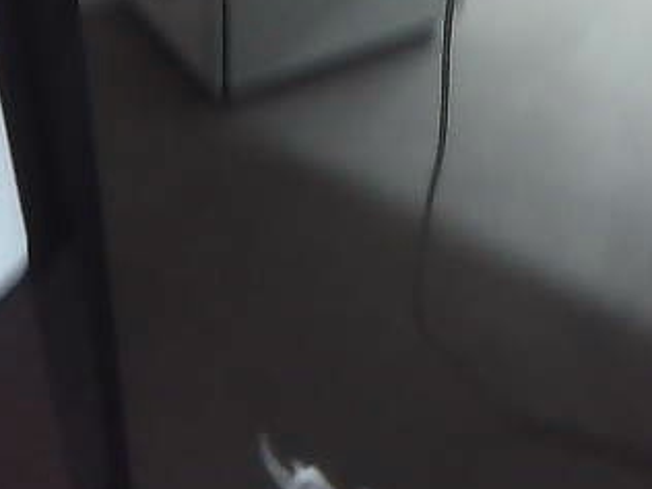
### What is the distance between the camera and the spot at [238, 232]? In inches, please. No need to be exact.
Around 56 inches

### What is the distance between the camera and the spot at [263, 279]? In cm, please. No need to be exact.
Around 137 centimetres

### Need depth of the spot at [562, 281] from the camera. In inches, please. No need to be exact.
Around 55 inches

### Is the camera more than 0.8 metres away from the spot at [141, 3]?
Yes

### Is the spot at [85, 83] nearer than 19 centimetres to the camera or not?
No

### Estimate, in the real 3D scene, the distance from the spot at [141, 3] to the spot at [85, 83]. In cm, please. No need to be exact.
Around 135 centimetres

